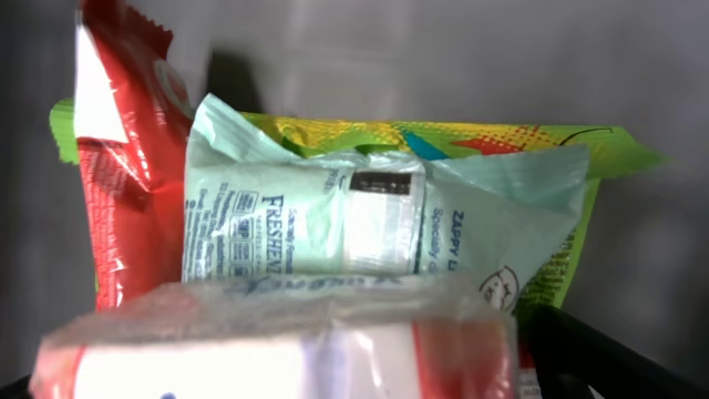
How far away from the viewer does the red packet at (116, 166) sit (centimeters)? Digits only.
8
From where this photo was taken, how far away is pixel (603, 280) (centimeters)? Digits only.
9
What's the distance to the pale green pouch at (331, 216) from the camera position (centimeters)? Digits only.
7
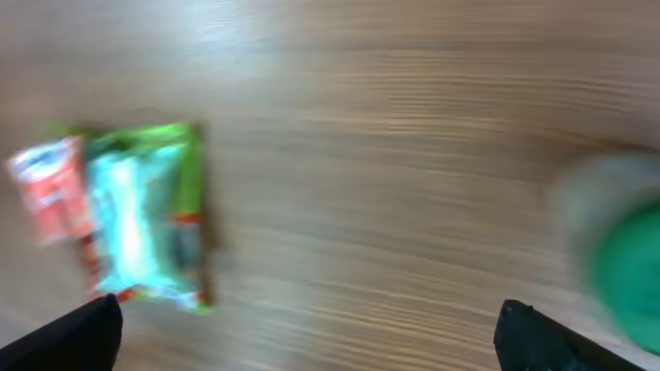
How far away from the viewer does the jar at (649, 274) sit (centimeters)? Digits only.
15
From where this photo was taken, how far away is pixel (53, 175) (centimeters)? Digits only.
28
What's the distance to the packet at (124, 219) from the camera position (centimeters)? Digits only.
29
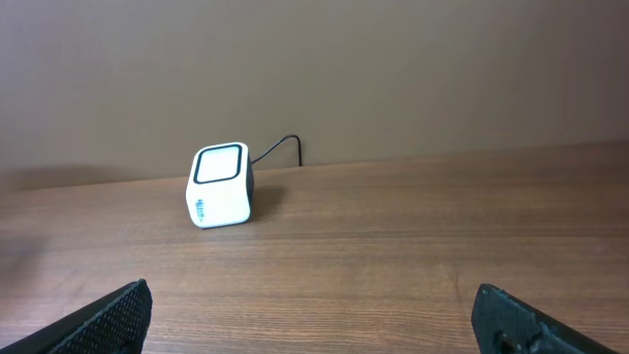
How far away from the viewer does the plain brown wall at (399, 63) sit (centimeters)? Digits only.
54
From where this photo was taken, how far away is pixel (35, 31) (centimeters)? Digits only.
59
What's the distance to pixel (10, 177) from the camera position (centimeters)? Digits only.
76
